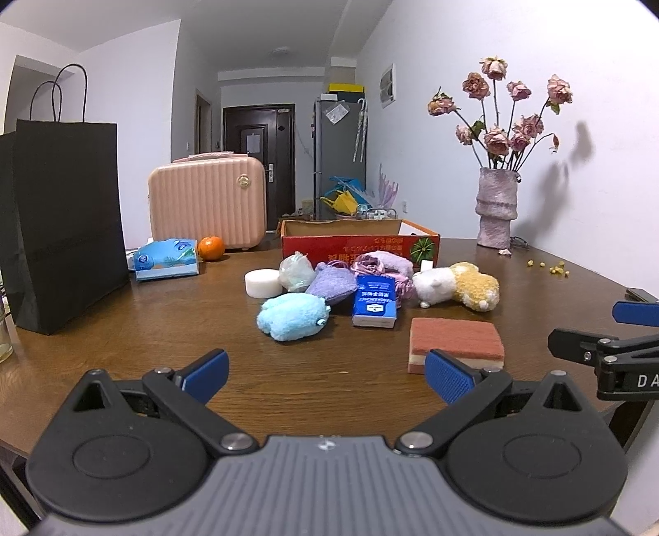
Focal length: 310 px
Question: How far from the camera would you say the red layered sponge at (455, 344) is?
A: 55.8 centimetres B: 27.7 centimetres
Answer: B

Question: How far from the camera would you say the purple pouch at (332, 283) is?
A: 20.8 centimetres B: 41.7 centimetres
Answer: B

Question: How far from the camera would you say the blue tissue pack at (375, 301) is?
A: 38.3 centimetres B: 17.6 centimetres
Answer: A

